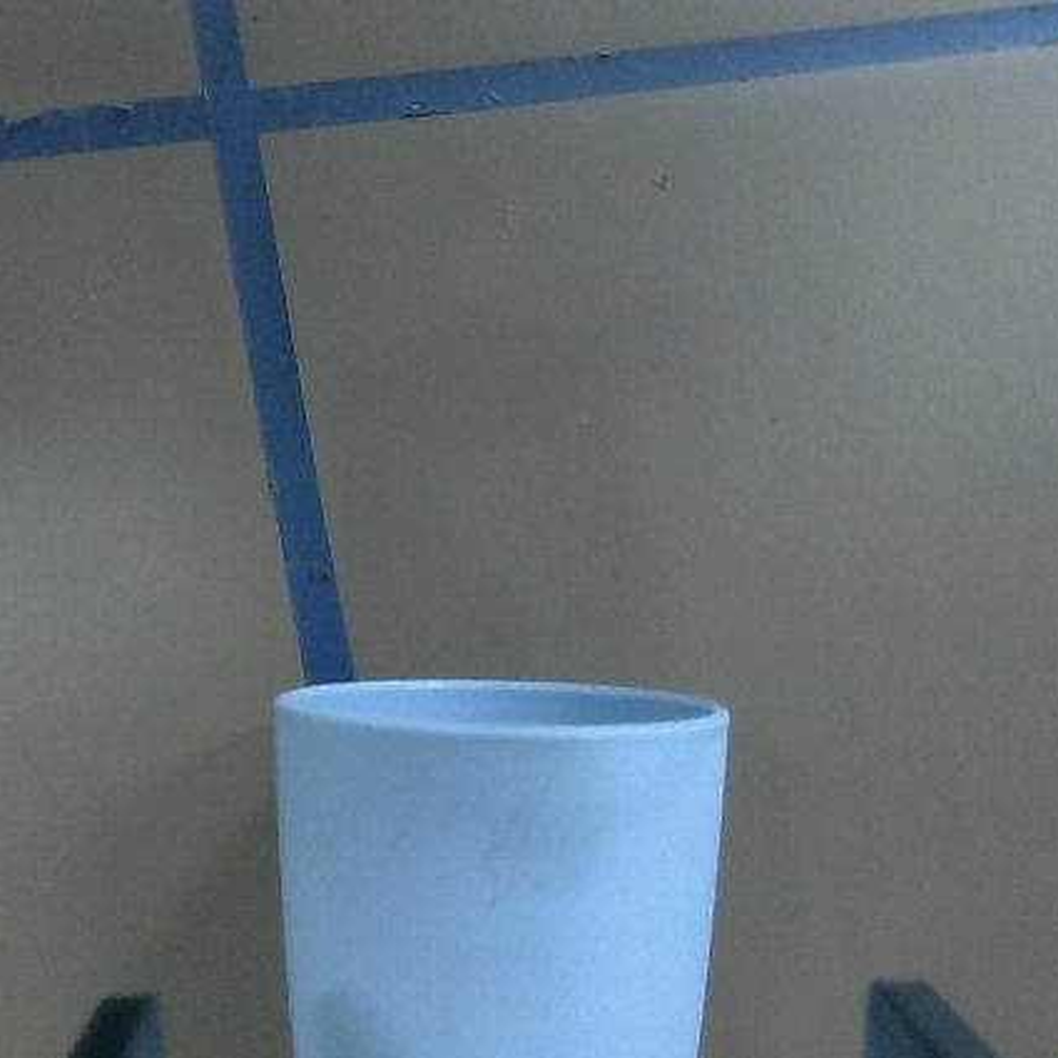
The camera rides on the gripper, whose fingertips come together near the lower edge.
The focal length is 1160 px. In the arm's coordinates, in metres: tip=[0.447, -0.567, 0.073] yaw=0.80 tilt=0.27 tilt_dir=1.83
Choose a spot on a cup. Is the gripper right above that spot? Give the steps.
Cup: at (501, 845)
Going straight down, the gripper lands at: (493, 1001)
Gap right in the image: about 0.000 m
Gap up in the image: about 0.023 m
Image right, in the arm's axes = (cos(yaw), sin(yaw)) = (cos(0.80), sin(0.80)) = (0.697, 0.717)
Image up, in the arm's axes = (-sin(yaw), cos(yaw)) = (-0.717, 0.697)
Move = gap right * image right + gap up * image up = 0.000 * (0.697, 0.717) + 0.023 * (-0.717, 0.697) = (-0.016, 0.016) m
Target = tip + move = (0.447, -0.567) + (-0.016, 0.016) = (0.431, -0.551) m
Distance to move = sqrt((-0.016)^2 + 0.016^2) = 0.023 m
Lined up (within 0.02 m)? 0.023 >= 0.02, so no
